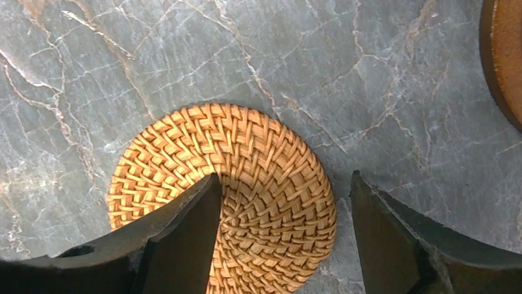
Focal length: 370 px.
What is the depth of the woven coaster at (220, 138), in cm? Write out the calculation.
Actual size ≈ 9.5 cm
Opposite edges: (146, 128), (308, 276)
Size in the image = √((308 − 146)² + (276 − 128)²) = 219 px
Depth = focal length × actual size ÷ size in the image = 370 × 9.5 ÷ 219 = 16.1 cm
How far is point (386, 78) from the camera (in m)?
0.146
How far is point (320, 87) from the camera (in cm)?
14.8
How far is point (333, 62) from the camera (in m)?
0.146
